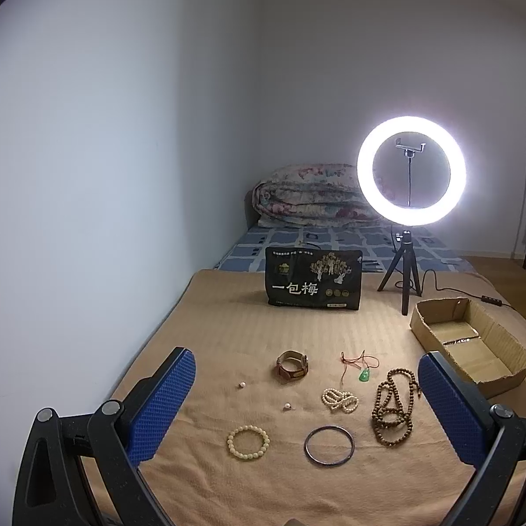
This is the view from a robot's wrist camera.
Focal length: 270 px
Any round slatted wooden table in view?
No
Am I right that the black pouch is wider than 8cm?
Yes
Locate the bed and estimate the distance from the camera (cm).
(224, 331), 56.8cm
